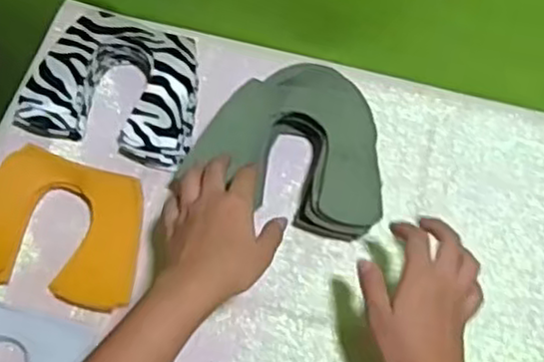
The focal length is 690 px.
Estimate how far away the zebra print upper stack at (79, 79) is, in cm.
67.7
